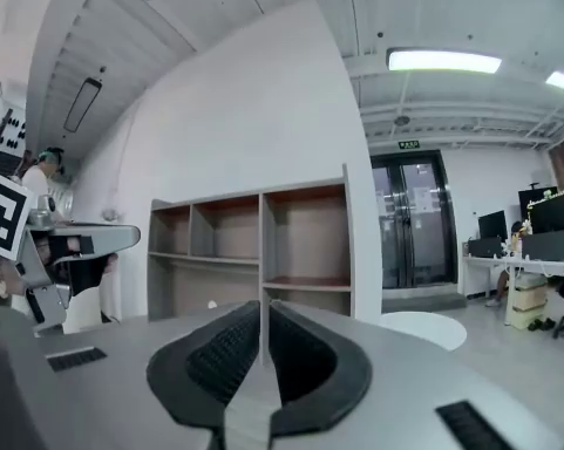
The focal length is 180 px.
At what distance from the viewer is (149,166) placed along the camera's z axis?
1.024 metres

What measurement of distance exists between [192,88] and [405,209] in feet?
12.774

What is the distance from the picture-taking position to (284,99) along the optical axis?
70.9 centimetres

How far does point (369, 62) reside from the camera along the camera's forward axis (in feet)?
4.377

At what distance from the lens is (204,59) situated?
3.304 feet

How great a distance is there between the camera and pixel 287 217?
65.2 cm

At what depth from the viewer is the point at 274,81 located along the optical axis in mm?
740

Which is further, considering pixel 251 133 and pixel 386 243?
pixel 386 243

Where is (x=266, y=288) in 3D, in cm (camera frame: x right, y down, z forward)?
(-4.5, 19.8, 53.1)

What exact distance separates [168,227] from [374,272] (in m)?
0.944

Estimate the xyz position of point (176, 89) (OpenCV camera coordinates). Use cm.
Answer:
(-85.4, -111.6, 106.8)

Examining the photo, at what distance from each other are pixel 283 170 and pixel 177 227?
0.621m

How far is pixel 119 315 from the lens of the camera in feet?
3.288

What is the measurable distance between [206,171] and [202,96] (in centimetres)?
60.3

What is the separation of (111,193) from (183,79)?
1268 millimetres

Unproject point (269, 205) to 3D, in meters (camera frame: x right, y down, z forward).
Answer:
(-0.043, -0.065, 0.585)

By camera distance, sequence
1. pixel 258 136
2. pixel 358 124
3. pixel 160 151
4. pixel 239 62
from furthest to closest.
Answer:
1. pixel 160 151
2. pixel 239 62
3. pixel 258 136
4. pixel 358 124

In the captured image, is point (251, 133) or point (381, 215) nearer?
point (251, 133)

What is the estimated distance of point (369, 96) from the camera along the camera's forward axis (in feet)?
6.197

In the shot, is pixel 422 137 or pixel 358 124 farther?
pixel 422 137

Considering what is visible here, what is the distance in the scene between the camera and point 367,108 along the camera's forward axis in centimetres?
202.1

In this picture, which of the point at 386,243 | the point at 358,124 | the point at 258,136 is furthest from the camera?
the point at 386,243

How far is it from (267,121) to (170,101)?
3.402 feet
